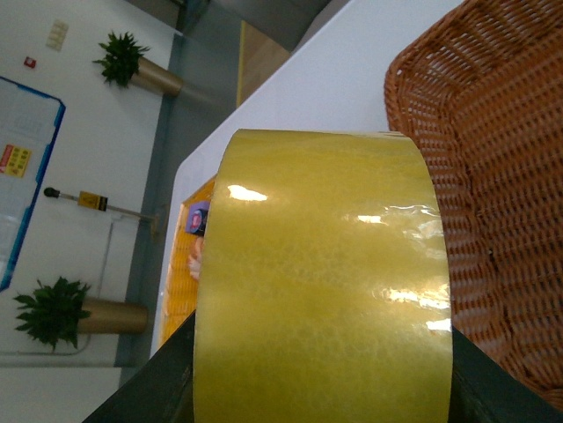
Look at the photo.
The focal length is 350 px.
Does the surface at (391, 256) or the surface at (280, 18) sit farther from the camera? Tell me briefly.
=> The surface at (280, 18), it's more distant.
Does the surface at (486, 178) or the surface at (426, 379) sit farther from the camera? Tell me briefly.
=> The surface at (486, 178), it's more distant.
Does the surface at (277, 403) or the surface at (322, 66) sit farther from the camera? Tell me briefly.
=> The surface at (322, 66), it's more distant.
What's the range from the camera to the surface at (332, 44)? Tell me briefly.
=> About 585 mm.
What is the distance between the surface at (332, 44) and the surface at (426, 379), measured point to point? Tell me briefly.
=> Around 612 mm, point to point.
